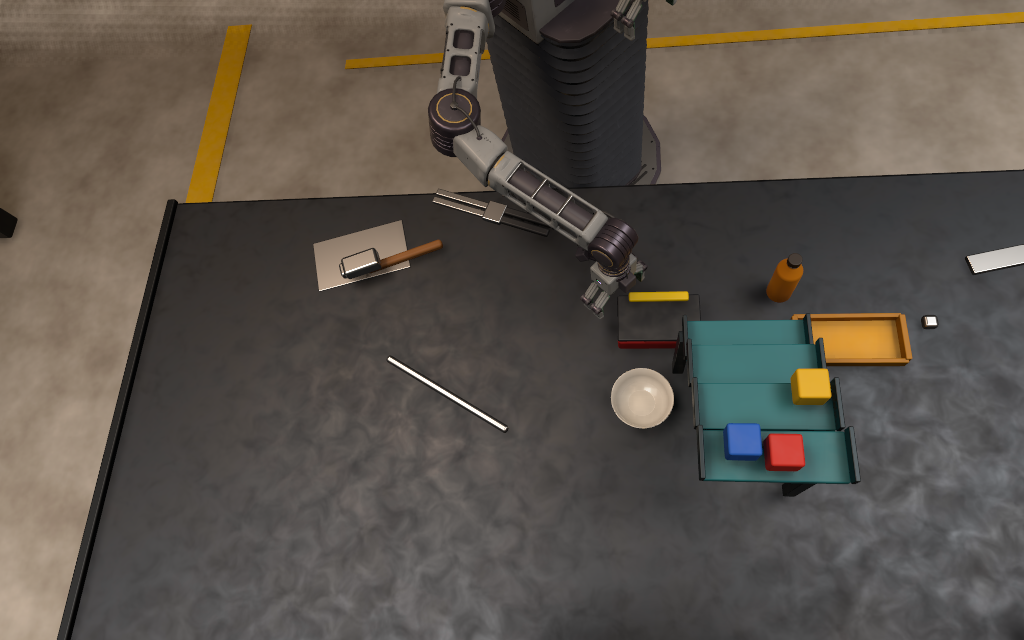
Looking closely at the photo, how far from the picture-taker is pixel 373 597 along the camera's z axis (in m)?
1.476

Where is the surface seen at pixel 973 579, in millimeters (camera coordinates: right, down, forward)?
(872, 490, 1330)

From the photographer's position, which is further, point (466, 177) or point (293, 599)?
point (466, 177)

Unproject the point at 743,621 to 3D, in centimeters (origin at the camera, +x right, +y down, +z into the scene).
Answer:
(44.7, 58.2, 136.0)

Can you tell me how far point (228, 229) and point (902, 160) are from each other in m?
2.329

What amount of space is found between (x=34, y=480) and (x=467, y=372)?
79.17 inches

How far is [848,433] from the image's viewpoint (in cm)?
107.6

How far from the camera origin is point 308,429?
64.31 inches

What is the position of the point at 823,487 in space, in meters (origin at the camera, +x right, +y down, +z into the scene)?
(0.631, 0.339, 1.427)

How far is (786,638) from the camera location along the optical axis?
4.393ft

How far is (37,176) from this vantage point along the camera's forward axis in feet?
10.409

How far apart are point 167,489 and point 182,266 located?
58.1cm

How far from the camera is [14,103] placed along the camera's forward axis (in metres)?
3.363

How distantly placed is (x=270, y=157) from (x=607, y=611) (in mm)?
2399

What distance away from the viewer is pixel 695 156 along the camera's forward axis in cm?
272.0

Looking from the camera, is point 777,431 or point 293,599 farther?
point 293,599

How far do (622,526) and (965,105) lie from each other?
224.7 centimetres

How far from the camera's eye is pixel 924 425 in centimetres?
144.2

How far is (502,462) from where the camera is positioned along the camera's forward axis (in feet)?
5.052

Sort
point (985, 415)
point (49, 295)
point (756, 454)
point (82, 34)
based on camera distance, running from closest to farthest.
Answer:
point (756, 454) → point (985, 415) → point (49, 295) → point (82, 34)

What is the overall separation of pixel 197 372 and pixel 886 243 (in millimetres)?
1655

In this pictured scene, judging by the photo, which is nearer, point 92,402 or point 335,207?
point 335,207

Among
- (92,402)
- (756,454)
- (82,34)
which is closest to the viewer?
(756,454)
